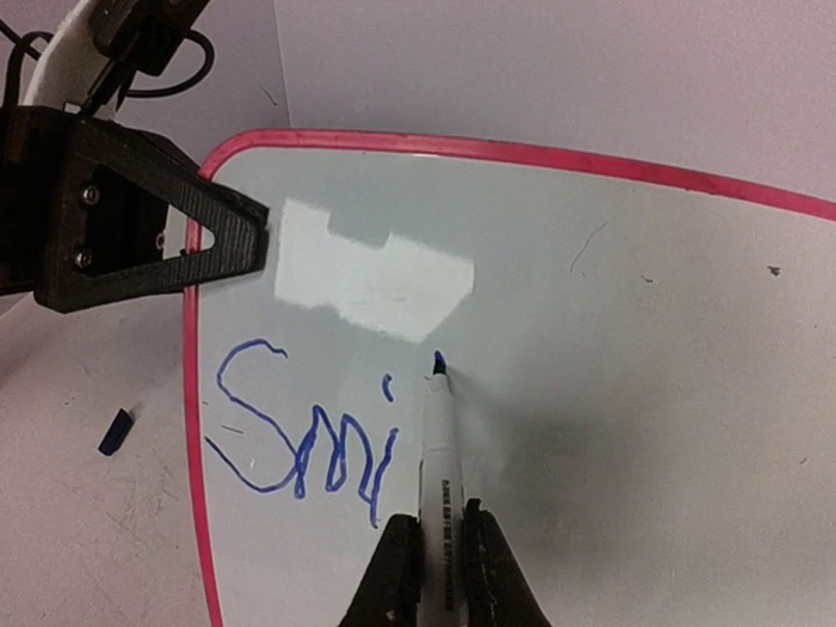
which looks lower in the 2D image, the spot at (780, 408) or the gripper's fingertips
In the 2D image, the gripper's fingertips appear lower than the spot at (780, 408).

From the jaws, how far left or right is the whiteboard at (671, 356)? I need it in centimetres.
Probably 6.7 cm right.

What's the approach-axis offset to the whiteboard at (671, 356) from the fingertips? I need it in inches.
The whiteboard at (671, 356) is 1.9 in ahead.

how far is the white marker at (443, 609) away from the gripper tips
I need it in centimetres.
roughly 2.4 cm

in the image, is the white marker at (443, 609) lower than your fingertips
Yes.

